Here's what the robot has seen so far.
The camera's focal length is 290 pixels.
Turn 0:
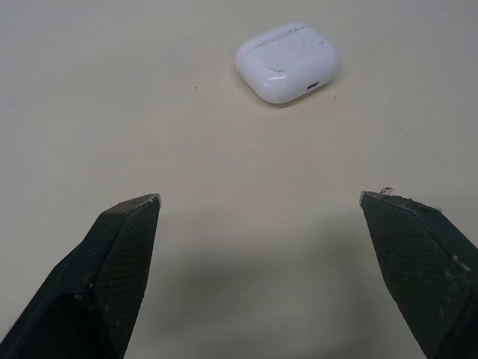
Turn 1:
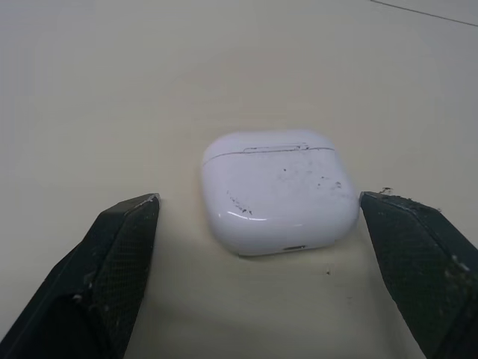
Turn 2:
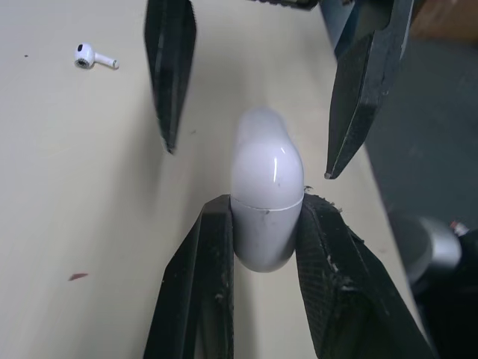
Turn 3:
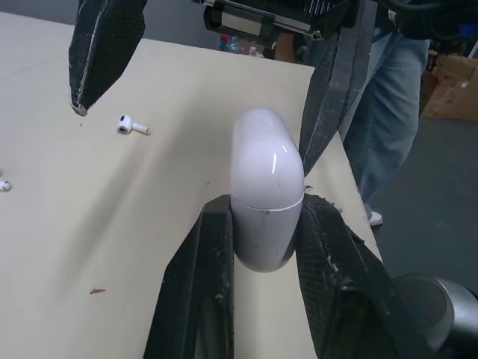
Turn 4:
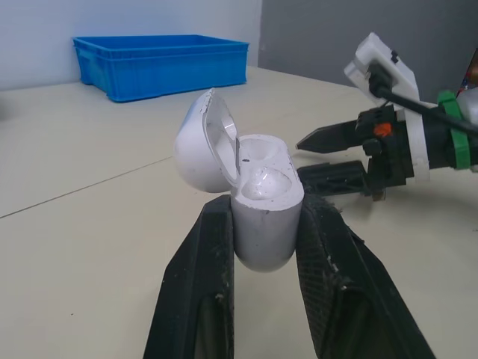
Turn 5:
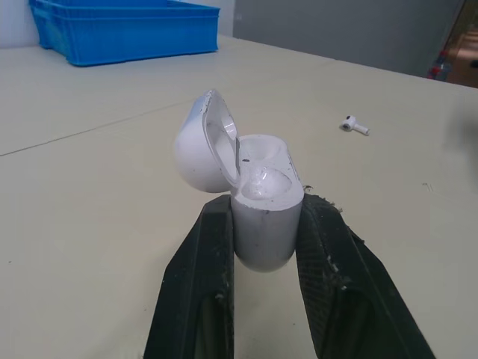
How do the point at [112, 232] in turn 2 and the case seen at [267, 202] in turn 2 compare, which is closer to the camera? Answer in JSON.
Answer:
{"value": "case seen at [267, 202] in turn 2"}
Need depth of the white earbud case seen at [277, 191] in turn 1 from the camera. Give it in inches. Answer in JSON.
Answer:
{"value_in": 3.6}
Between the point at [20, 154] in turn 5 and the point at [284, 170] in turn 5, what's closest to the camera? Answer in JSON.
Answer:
{"value": "point at [284, 170] in turn 5"}
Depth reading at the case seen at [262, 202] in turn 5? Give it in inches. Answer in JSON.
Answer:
{"value_in": 3.0}
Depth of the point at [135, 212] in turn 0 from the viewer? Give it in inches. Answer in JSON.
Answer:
{"value_in": 3.1}
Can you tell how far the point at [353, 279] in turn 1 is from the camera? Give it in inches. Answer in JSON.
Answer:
{"value_in": 3.8}
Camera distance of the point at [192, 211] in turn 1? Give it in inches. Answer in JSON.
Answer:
{"value_in": 4.1}
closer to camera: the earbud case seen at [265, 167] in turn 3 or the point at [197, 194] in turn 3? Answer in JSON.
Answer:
{"value": "earbud case seen at [265, 167] in turn 3"}
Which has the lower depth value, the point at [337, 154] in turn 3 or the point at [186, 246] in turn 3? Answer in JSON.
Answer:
{"value": "point at [186, 246] in turn 3"}
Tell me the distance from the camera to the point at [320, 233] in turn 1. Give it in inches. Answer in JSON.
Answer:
{"value_in": 3.5}
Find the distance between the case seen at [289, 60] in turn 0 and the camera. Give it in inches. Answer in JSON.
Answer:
{"value_in": 5.9}
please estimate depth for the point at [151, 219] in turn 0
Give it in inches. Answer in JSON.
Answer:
{"value_in": 3.6}
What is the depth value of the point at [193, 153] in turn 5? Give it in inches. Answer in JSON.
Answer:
{"value_in": 3.2}
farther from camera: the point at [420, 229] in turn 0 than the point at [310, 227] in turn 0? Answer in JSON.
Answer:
{"value": false}
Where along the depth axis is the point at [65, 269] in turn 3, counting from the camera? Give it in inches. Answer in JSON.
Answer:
{"value_in": 6.7}
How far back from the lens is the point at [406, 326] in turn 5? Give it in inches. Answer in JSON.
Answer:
{"value_in": 2.2}
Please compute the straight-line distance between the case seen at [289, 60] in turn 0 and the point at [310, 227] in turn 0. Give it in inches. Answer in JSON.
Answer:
{"value_in": 3.4}
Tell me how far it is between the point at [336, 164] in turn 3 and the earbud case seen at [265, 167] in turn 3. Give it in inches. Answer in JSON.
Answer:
{"value_in": 9.9}
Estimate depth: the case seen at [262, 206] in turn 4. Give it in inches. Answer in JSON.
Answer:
{"value_in": 3.0}
